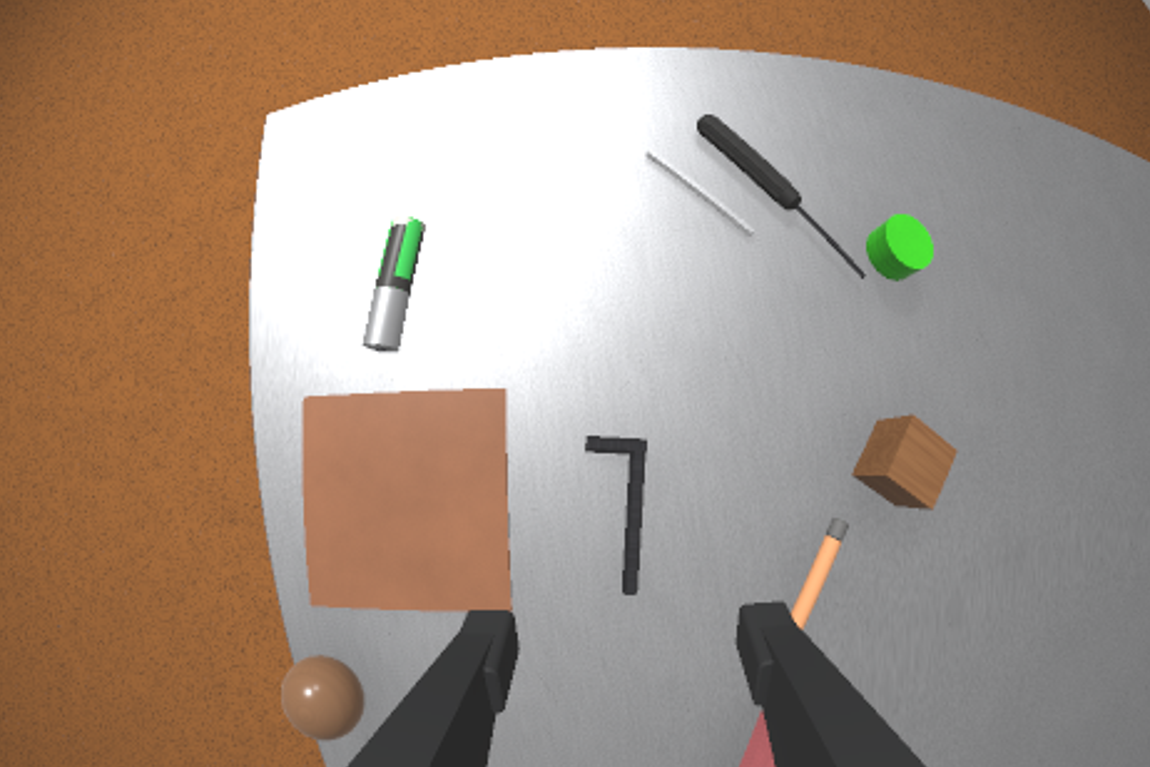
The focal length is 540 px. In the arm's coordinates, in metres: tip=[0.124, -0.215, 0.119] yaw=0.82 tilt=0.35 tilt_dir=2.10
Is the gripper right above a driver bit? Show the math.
Driver bit: at (700, 192)
Where the gripper would land: (592, 541)
Gap right in the picture ≈ 0.060 m
Gap up in the picture ≈ 0.175 m
Picture right, in the arm's axes = (cos(yaw), sin(yaw)) = (cos(0.82), sin(0.82)) = (0.682, 0.731)
Picture up, in the arm's axes = (-sin(yaw), cos(yaw)) = (-0.731, 0.682)
Move = gap right × picture right + gap up × picture up = 0.060 × (0.682, 0.731) + 0.175 × (-0.731, 0.682) = (-0.087, 0.163) m
New position = tip + move = (0.124, -0.215) + (-0.087, 0.163) = (0.037, -0.052) m
Length of the move = √((-0.087)² + 0.163²) = 0.185 m
Lined up (within 0.02 m)? 0.185 ≥ 0.02, so no
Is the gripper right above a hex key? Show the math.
Hex key: at (633, 499)
Where the gripper would land: (592, 541)
Gap right in the picture ≈ 0.019 m
Gap up in the picture ≈ 0.019 m
Picture right, in the arm's axes = (cos(yaw), sin(yaw)) = (cos(0.82), sin(0.82)) = (0.682, 0.731)
Picture up, in the arm's axes = (-sin(yaw), cos(yaw)) = (-0.731, 0.682)
Move = gap right × picture right + gap up × picture up = 0.019 × (0.682, 0.731) + 0.019 × (-0.731, 0.682) = (-0.001, 0.027) m
New position = tip + move = (0.124, -0.215) + (-0.001, 0.027) = (0.123, -0.188) m
Length of the move = √((-0.001)² + 0.027²) = 0.027 m
Lined up (within 0.02 m)? 0.027 ≥ 0.02, so no
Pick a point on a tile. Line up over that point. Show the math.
Tile: at (406, 499)
Where the gripper would land: (592, 541)
Gap right in the picture ≈ -0.086 m
Gap up in the picture ≈ 0.022 m
Picture right, in the arm's axes = (cos(yaw), sin(yaw)) = (cos(0.82), sin(0.82)) = (0.682, 0.731)
Picture up, in the arm's axes = (-sin(yaw), cos(yaw)) = (-0.731, 0.682)
Move = gap right × picture right + gap up × picture up = -0.086 × (0.682, 0.731) + 0.022 × (-0.731, 0.682) = (-0.075, -0.048) m
New position = tip + move = (0.124, -0.215) + (-0.075, -0.048) = (0.049, -0.263) m
Length of the move = √((-0.075)² + (-0.048)²) = 0.089 m
Lined up to begin with (within 0.02 m)? 0.089 ≥ 0.02, so no
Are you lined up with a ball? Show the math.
Ball: at (322, 698)
Where the gripper would land: (592, 541)
Gap right in the picture ≈ -0.125 m
Gap up in the picture ≈ -0.065 m
Picture right, in the arm's axes = (cos(yaw), sin(yaw)) = (cos(0.82), sin(0.82)) = (0.682, 0.731)
Picture up, in the arm's axes = (-sin(yaw), cos(yaw)) = (-0.731, 0.682)
Move = gap right × picture right + gap up × picture up = -0.125 × (0.682, 0.731) + (-0.065) × (-0.731, 0.682) = (-0.038, -0.136) m
New position = tip + move = (0.124, -0.215) + (-0.038, -0.136) = (0.086, -0.351) m
Length of the move = √((-0.038)² + (-0.136)²) = 0.141 m
Lined up (within 0.02 m)? 0.141 ≥ 0.02, so no
